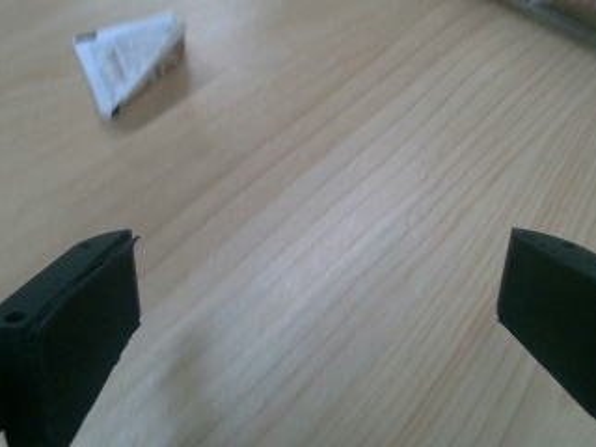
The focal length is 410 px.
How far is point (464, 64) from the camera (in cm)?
18.9
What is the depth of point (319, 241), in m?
0.145
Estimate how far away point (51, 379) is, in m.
0.062
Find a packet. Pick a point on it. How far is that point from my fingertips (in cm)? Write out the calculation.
Where the fingertips would meet: pixel (308, 250), depth ≈ 11.4 cm
Packet: pixel (129, 56), depth ≈ 17.3 cm
Forward = object depth - fingertip depth = 17.3 - 11.4 = 5.9 cm
Right of the fingertips ≈ -7.2 cm
Down from the fingertips ≈ -7.9 cm
Distance = sqrt(forward^2 + right^2 + down^2) = sqrt(5.9^2 + (-7.2)^2 + (-7.9)^2) = 12.2 cm
